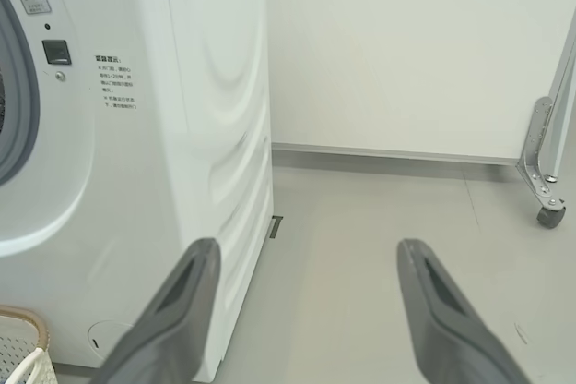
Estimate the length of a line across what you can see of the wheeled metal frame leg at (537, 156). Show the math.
Physical size ~ 26.0 cm
Edge pixels: (533, 114), (545, 226)
Size in pixels = sqrt((545 - 533)**2 + (226 - 114)**2) = 113 px
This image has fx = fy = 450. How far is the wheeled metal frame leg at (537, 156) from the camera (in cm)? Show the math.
Distance = focal length * physical size / size in pixels = 450 * 26.0 / 113 = 103.5 cm
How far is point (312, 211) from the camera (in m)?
1.047
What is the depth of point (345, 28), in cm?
94.9
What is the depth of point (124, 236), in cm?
49.3
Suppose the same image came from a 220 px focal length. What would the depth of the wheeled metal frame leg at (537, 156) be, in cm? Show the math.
Distance = focal length * physical size / size in pixels = 220 * 26.0 / 113 = 50.6 cm
